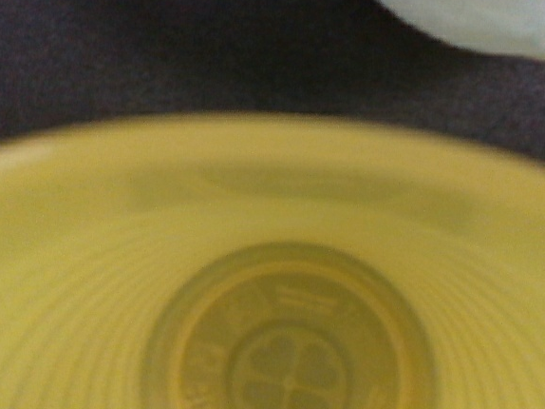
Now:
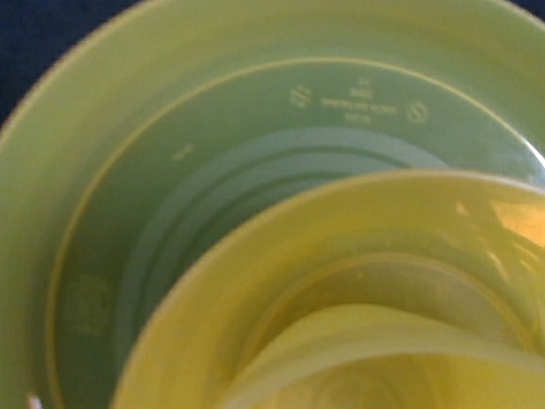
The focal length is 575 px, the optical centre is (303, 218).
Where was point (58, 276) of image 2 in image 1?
out of view
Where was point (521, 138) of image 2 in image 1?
out of view
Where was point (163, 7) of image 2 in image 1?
out of view
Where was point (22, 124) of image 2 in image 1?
out of view
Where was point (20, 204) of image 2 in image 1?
out of view
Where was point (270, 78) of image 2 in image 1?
out of view
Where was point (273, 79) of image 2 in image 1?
out of view
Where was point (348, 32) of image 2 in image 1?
out of view
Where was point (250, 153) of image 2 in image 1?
out of view
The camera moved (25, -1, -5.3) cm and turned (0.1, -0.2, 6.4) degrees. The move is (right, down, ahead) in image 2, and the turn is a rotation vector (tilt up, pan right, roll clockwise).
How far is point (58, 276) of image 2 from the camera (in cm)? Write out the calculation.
Same point in image 1: out of view, so can't triangulate
Depth ≈ 15.5 cm
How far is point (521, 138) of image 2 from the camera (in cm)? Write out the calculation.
Same point in image 1: out of view, so can't triangulate
Depth ≈ 15.2 cm
